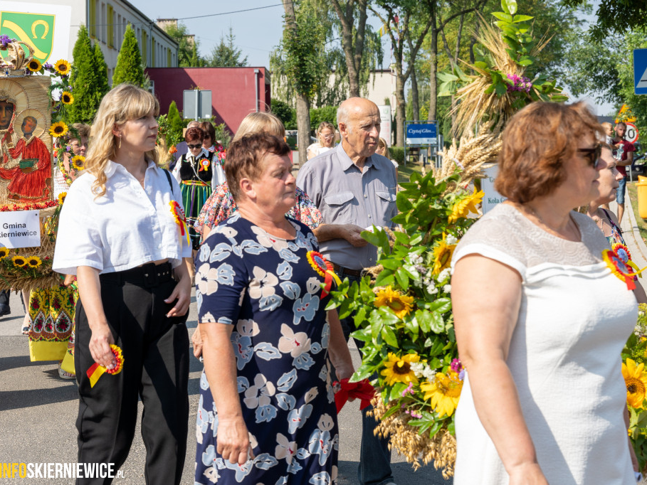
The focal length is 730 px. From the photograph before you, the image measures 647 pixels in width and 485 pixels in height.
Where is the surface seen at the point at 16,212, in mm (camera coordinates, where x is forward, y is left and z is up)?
(5759, 2404, 231)

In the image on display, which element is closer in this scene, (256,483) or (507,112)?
(256,483)

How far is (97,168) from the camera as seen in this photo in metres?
3.29

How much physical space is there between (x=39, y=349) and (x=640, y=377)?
4884 millimetres

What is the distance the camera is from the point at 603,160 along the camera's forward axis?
2.11 meters

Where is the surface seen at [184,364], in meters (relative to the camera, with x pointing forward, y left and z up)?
(3.40, 0.64, -0.57)

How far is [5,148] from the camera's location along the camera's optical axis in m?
6.16

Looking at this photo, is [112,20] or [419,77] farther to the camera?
[419,77]

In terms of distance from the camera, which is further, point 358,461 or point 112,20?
point 112,20

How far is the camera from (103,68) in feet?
100.0

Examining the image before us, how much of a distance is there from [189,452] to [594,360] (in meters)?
3.31

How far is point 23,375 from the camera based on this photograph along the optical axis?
242 inches

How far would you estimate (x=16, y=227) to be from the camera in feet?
18.9

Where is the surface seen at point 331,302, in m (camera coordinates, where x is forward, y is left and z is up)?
(2.65, -0.03, -0.22)

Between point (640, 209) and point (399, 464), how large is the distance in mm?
12320

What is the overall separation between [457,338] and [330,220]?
7.80ft

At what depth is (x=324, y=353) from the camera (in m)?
2.71

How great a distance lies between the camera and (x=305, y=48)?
2113cm

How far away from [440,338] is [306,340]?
50 centimetres

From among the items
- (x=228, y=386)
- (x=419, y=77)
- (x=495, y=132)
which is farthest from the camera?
(x=419, y=77)

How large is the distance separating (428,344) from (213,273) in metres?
0.84

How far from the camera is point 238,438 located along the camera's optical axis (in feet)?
7.92

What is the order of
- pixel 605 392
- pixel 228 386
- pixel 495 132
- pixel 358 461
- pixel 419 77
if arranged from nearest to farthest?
pixel 605 392 → pixel 228 386 → pixel 495 132 → pixel 358 461 → pixel 419 77
